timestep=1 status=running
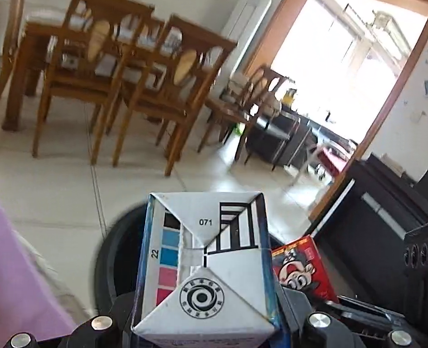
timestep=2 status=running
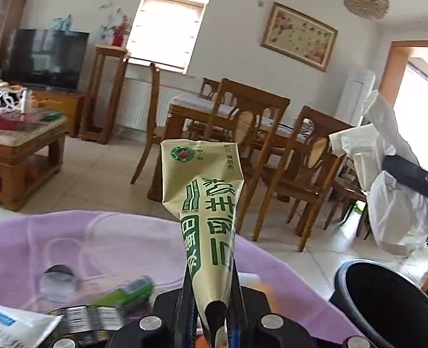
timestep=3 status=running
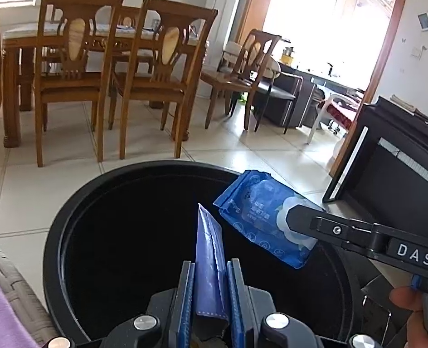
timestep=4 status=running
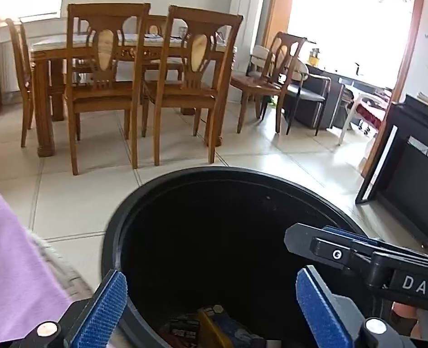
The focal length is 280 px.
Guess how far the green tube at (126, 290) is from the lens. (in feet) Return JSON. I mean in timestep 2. {"result_ft": 0.9}
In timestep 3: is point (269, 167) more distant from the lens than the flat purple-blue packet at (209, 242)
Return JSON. {"result": true}
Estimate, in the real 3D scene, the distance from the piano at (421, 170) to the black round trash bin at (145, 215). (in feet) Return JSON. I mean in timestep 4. {"result_ft": 7.0}
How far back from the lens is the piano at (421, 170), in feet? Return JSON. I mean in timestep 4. {"result_ft": 5.5}
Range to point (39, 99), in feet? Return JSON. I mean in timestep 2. {"result_ft": 9.5}
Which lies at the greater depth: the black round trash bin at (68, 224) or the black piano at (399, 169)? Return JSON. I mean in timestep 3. {"result": "black piano"}
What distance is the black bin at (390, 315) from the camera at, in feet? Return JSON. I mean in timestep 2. {"result_ft": 1.6}
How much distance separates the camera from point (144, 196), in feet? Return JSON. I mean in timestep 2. {"result_ft": 7.3}
